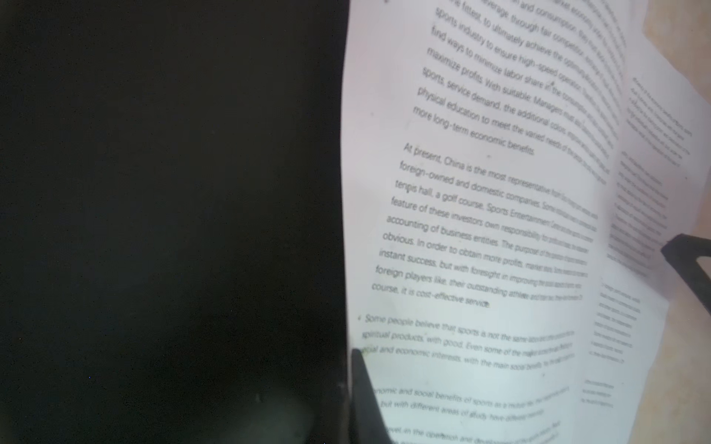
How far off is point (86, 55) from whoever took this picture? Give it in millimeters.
roughly 69 millimeters

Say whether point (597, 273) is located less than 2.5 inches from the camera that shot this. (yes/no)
no

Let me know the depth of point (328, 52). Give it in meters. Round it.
roughly 0.09 meters

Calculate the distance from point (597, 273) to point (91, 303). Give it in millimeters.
roughly 245 millimeters

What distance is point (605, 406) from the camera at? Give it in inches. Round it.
roughly 7 inches

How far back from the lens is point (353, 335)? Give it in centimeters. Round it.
roughly 10 centimeters

